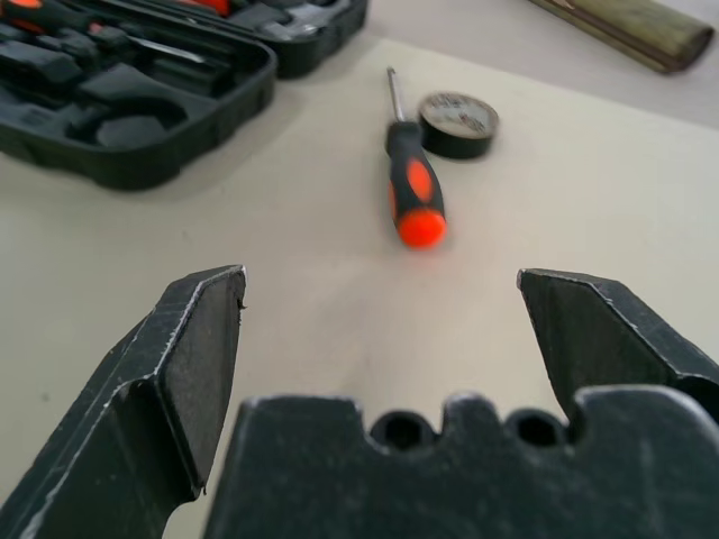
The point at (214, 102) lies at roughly 245 mm from the camera.
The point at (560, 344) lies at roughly 89 mm from the camera.
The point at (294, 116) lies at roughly 288 mm from the camera.
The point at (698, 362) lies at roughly 61 mm from the camera.
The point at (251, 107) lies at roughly 261 mm from the camera.
